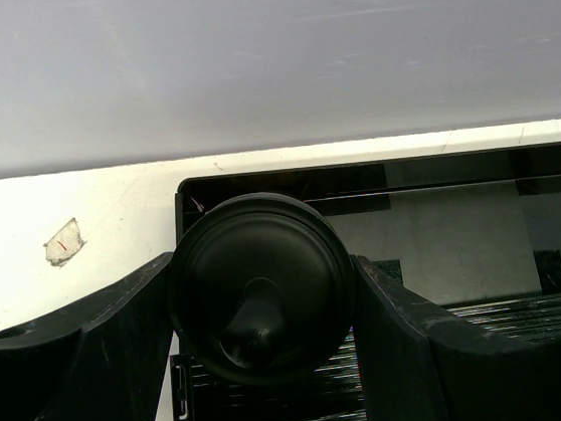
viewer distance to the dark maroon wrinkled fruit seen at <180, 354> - not in this picture
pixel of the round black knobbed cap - <255, 276>
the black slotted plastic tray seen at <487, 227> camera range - 24.0 cm
